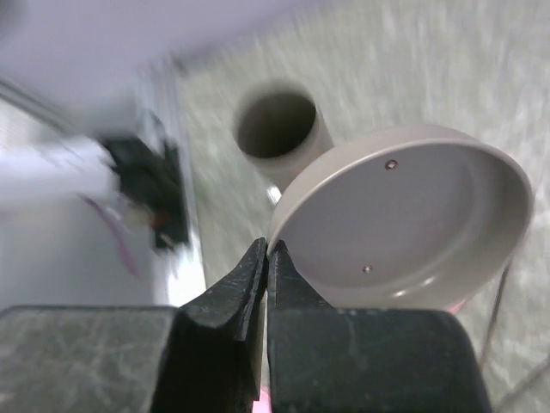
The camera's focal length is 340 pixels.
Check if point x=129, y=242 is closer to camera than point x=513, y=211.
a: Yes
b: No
b
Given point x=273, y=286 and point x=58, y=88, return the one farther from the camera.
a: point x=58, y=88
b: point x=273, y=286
a
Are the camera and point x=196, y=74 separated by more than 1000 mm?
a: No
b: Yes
a
